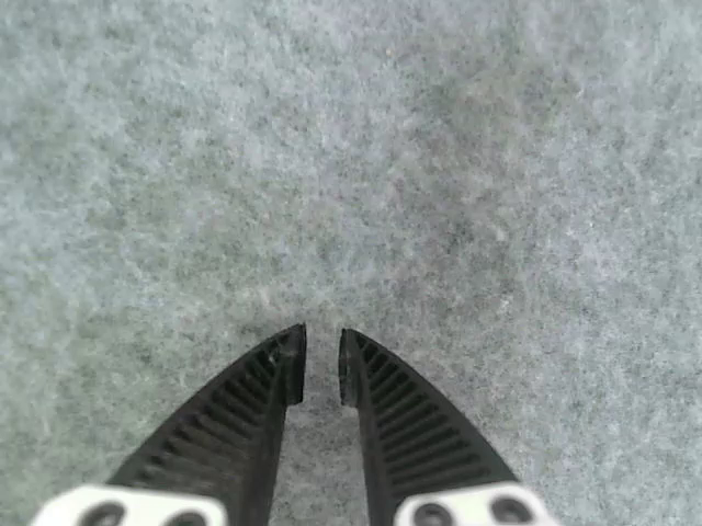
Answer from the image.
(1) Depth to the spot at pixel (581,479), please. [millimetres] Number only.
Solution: 155
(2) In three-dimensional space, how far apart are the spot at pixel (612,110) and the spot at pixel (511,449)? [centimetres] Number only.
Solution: 11.1
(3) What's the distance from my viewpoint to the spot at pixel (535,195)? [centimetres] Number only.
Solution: 15.2
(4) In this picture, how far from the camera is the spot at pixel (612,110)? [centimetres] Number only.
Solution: 15.9
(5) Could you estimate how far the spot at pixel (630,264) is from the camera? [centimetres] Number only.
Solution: 16.0
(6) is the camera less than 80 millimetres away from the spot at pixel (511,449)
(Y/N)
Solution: N
